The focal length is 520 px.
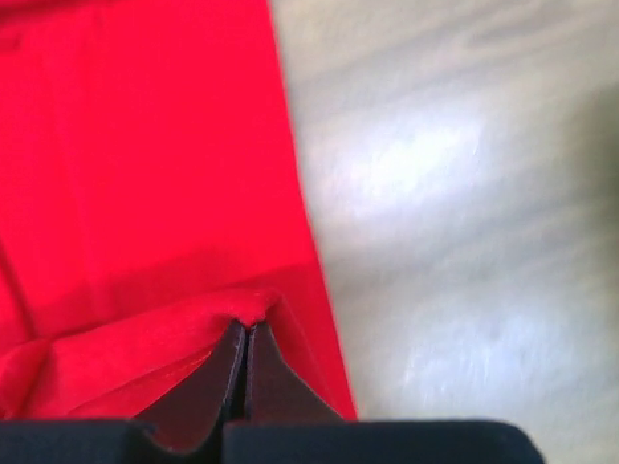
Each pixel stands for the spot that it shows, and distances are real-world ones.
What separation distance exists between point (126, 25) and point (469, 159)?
6.06 inches

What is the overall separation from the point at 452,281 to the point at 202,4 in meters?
0.157

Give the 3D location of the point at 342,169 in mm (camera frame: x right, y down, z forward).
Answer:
(14, -26, 224)

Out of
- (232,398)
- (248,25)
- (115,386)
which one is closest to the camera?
(232,398)

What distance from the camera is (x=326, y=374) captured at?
8.66 inches

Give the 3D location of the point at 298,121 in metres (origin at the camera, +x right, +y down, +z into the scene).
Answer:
(-0.005, -0.046, 0.223)

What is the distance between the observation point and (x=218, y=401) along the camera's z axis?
0.286 ft

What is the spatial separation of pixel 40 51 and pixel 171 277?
0.362 feet

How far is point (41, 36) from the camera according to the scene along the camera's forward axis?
0.701ft

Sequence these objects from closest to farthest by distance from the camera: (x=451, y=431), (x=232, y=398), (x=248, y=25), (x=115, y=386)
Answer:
(x=451, y=431) → (x=232, y=398) → (x=115, y=386) → (x=248, y=25)

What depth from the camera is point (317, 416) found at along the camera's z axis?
0.080 meters

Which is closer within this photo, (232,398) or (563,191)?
(232,398)

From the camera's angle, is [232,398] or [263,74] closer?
[232,398]

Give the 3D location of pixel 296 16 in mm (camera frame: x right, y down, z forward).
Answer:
(-6, -90, 223)

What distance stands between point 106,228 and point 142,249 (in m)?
0.018

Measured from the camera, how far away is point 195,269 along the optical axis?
0.217 metres

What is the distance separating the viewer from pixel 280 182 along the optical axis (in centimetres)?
22.0

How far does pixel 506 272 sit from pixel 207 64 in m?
0.153

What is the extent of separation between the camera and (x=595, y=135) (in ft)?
0.735

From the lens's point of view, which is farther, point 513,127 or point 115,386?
point 513,127

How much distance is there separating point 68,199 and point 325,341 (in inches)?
4.94

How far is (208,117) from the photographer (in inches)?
8.61

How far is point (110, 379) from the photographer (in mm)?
200
